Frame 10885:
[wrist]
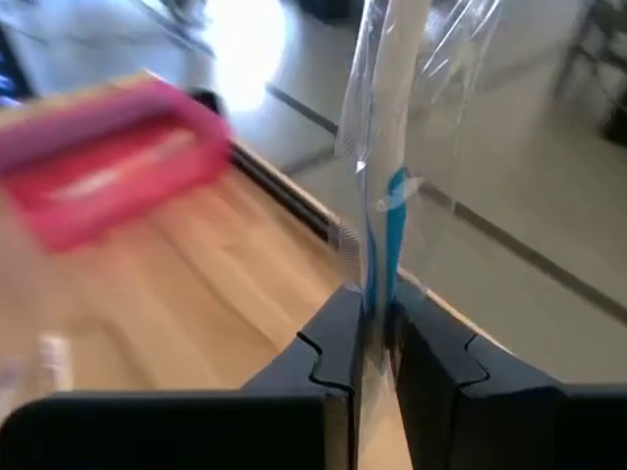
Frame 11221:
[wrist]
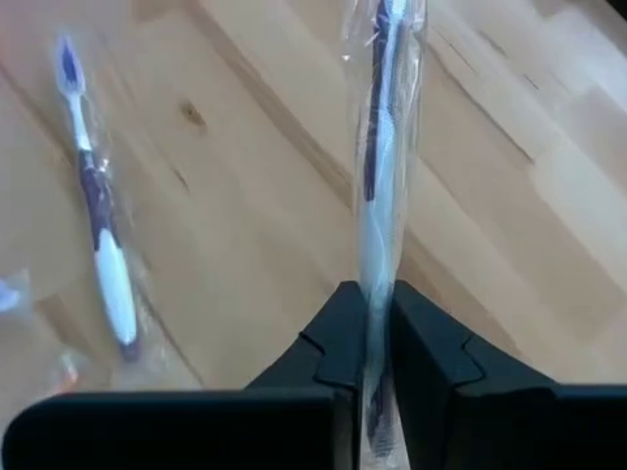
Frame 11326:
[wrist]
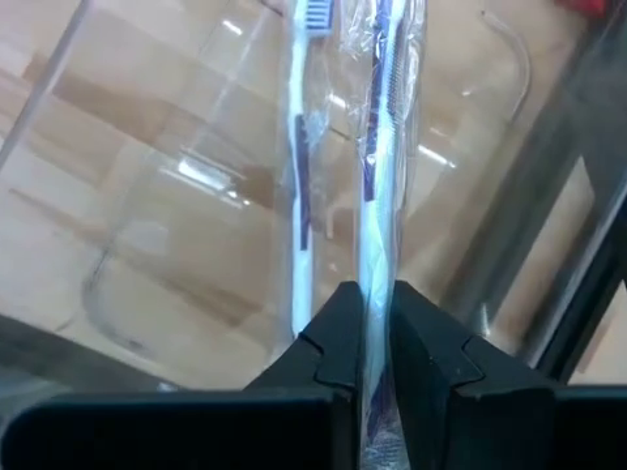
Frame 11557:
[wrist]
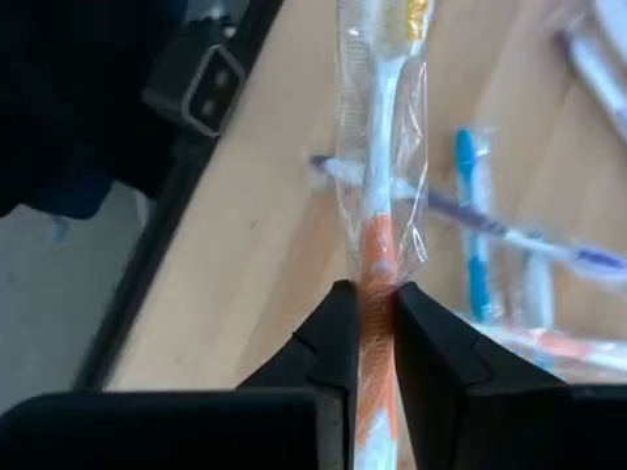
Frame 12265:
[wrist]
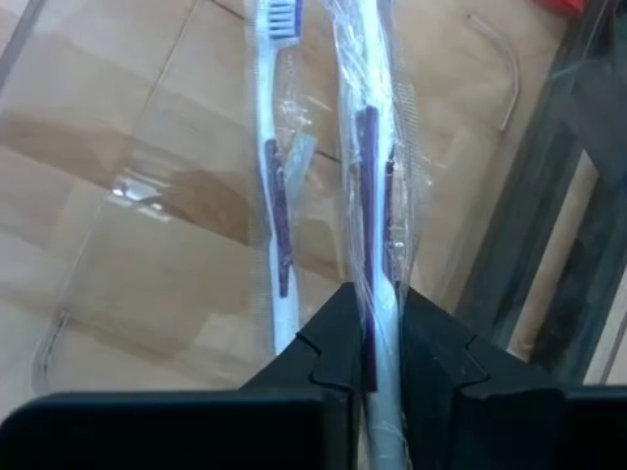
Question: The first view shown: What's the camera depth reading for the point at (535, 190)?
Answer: about 1.96m

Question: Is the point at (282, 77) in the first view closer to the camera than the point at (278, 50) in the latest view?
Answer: no

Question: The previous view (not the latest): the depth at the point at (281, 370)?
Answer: about 0.06m

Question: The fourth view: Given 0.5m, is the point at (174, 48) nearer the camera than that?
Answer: yes

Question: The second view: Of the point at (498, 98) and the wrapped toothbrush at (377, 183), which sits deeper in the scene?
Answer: the point at (498, 98)

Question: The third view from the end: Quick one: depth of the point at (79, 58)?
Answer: about 0.18m

